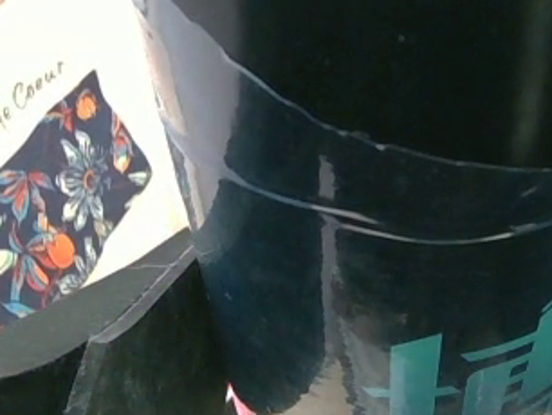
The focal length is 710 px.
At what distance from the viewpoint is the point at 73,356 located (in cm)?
8.2

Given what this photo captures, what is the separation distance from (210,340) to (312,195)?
62 mm

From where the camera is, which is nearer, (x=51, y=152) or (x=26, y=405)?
(x=26, y=405)

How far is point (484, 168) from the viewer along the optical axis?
6.4cm

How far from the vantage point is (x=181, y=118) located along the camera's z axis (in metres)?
0.079

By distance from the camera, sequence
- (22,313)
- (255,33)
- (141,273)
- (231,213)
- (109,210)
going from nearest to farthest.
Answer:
(255,33) → (231,213) → (141,273) → (22,313) → (109,210)

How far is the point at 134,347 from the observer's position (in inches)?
3.77

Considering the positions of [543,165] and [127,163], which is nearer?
[543,165]

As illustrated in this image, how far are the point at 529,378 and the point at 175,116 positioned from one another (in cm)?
5.7

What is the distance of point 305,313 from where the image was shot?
0.087 metres

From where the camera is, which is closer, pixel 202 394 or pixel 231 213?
pixel 231 213

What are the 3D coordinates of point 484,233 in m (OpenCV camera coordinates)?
(0.021, 0.003, 0.070)

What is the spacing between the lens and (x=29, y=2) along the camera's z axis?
54.6 centimetres

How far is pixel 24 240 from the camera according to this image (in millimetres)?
591

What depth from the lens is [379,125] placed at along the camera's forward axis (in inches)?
2.44

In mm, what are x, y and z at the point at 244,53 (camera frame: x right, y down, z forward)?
(-3, -14, 63)

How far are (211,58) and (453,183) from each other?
2.6 centimetres

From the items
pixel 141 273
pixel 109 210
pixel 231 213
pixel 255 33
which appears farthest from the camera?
pixel 109 210

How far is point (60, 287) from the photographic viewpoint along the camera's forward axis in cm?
62.9

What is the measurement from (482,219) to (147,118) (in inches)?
26.04

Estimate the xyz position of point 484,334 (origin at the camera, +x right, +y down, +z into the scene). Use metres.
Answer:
(0.025, 0.015, 0.083)
